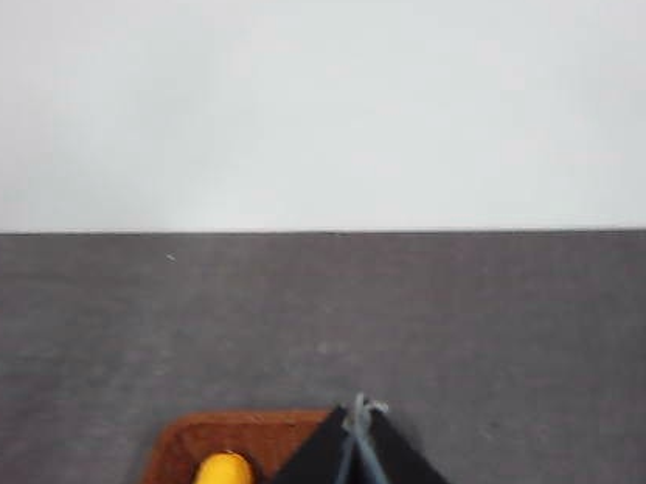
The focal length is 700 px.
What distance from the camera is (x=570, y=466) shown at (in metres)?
0.575

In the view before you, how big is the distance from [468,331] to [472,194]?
0.168 m

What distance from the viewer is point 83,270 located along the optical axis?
2.757 feet

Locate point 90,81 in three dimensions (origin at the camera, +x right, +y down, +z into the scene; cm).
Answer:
(-24.5, -16.9, 77.3)

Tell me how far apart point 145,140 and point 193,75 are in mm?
105

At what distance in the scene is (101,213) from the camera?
882 millimetres

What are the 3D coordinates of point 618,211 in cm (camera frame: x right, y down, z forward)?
(33.2, -3.4, 77.5)

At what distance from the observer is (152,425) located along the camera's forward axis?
65.4 cm

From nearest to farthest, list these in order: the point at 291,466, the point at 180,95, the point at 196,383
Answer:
the point at 291,466, the point at 196,383, the point at 180,95

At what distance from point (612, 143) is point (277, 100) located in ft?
1.160

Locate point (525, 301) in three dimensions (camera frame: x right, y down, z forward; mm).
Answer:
(215, 63, 728)

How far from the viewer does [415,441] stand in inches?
24.09

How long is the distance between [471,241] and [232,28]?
35.0 centimetres

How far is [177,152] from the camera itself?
2.663ft

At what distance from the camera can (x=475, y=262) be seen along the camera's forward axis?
78.4cm

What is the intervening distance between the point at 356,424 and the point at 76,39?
0.721m

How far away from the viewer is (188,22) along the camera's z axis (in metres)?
0.717

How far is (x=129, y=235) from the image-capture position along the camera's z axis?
88.6 centimetres

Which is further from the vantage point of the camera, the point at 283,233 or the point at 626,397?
the point at 283,233

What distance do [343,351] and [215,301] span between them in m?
0.165

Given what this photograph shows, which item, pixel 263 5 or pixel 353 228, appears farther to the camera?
pixel 353 228

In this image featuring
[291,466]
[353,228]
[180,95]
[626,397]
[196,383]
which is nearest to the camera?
[291,466]
